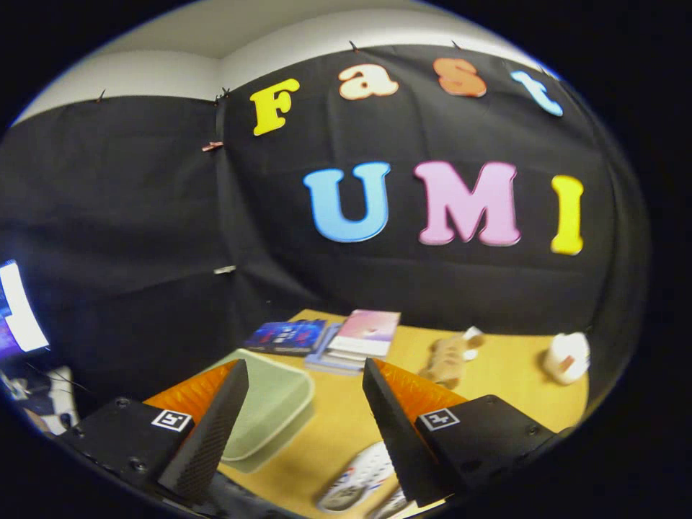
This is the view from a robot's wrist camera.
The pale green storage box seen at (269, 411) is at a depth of 29 cm.
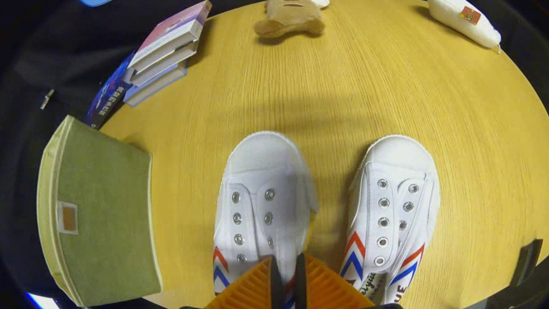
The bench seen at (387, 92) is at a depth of 23 cm.
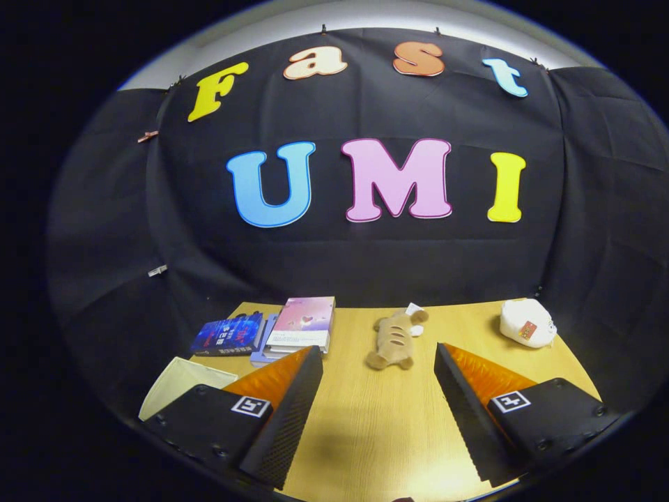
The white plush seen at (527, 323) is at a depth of 38 cm.
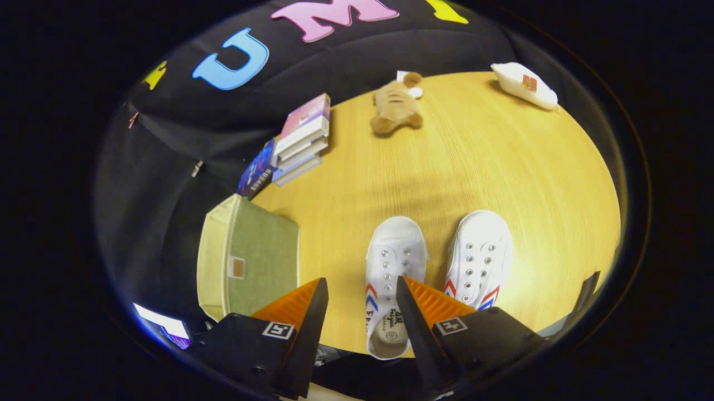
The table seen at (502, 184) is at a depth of 23 cm.
